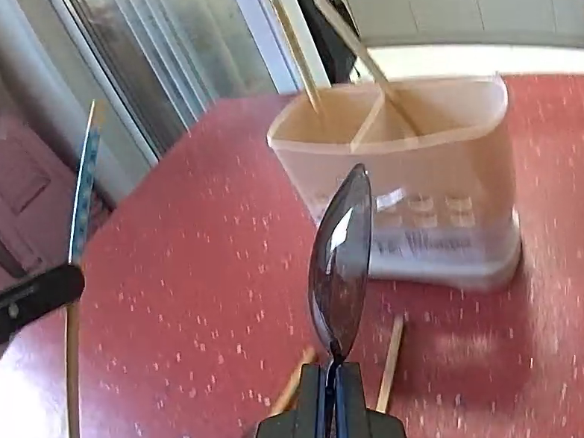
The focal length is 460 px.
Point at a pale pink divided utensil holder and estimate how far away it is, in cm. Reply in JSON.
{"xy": [412, 171], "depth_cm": 26.3}
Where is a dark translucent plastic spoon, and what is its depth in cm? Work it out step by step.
Location: (343, 261)
Endpoints: (310, 259), (369, 266)
Apparent span = √((369 - 310)² + (266 - 259)²) = 59 px
True span ≈ 1.7 cm
Distance from the camera = focal length · true span / apparent span = 460 · 1.7 / 59 = 13.3 cm
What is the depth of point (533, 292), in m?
0.30
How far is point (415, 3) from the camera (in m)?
1.88
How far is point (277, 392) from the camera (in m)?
0.32
